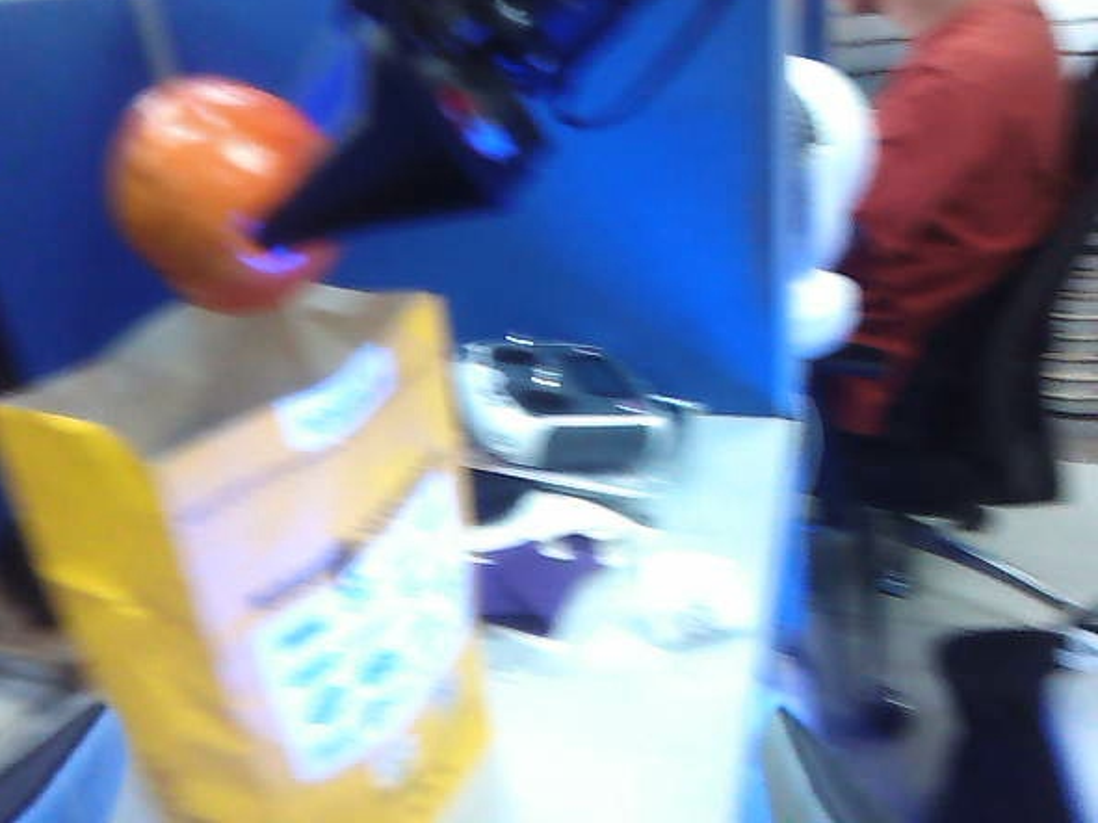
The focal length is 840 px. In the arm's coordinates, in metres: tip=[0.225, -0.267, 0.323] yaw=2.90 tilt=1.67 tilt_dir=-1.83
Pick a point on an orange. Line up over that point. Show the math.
Orange: pixel (209, 182)
Where the gripper would land: below the picture
Gap right in the picture ≈ -0.084 m
Gap up in the picture ≈ 0.200 m
Picture right, in the arm's axes = (cos(yaw), sin(yaw)) = (cos(2.90), sin(2.90)) = (-0.971, 0.239)
Picture up, in the arm's axes = (-sin(yaw), cos(yaw)) = (-0.239, -0.971)
Move = gap right × picture right + gap up × picture up = -0.084 × (-0.971, 0.239) + 0.200 × (-0.239, -0.971) = (0.034, -0.214) m
New position = tip + move = (0.225, -0.267) + (0.034, -0.214) = (0.259, -0.481) m
Distance to move = √(0.034² + (-0.214)²) = 0.217 m
Lined up to begin with (within 0.02 m)? 0.217 ≥ 0.02, so no
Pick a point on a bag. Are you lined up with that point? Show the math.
Bag: pixel (283, 547)
Where the gripper would land: below the picture
Gap right in the picture ≈ -0.098 m
Gap up in the picture ≈ 0.184 m
Picture right, in the arm's axes = (cos(yaw), sin(yaw)) = (cos(2.90), sin(2.90)) = (-0.971, 0.239)
Picture up, in the arm's axes = (-sin(yaw), cos(yaw)) = (-0.239, -0.971)
Move = gap right × picture right + gap up × picture up = -0.098 × (-0.971, 0.239) + 0.184 × (-0.239, -0.971) = (0.051, -0.202) m
New position = tip + move = (0.225, -0.267) + (0.051, -0.202) = (0.276, -0.469) m
Distance to move = √(0.051² + (-0.202)²) = 0.208 m
Lined up (within 0.02 m)? 0.208 ≥ 0.02, so no
